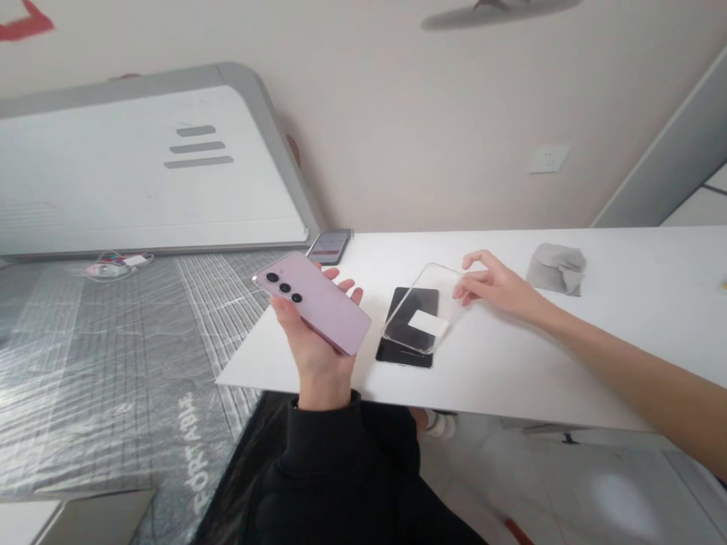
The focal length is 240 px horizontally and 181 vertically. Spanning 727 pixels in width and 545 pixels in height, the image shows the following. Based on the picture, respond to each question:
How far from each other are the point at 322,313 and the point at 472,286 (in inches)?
7.58

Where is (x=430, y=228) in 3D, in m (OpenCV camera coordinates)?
(0.255, -0.221, 0.893)

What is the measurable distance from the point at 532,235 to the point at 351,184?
2.266 ft

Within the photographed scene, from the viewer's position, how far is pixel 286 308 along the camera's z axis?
0.675 feet

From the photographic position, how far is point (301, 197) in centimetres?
75.0

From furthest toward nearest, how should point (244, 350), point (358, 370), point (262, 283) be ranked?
point (244, 350), point (358, 370), point (262, 283)

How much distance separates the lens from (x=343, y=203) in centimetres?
95.3

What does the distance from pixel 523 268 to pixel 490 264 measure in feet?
0.564

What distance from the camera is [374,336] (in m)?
0.330

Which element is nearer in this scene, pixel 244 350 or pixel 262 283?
pixel 262 283

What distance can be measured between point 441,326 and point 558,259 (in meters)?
0.285

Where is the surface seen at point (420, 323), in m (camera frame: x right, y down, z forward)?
(0.075, 0.089, 0.308)

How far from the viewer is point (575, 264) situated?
0.374 m

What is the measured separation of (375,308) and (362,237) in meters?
0.291

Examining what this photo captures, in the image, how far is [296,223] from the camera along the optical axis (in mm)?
826

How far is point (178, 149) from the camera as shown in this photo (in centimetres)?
67.6

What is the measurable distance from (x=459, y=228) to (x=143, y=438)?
1033 millimetres

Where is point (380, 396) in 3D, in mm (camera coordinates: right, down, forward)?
(21, 193, 277)

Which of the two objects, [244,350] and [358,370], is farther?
[244,350]

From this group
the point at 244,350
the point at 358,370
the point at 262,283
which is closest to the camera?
the point at 262,283

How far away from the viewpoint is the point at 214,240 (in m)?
0.911

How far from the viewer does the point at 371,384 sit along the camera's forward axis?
289 millimetres
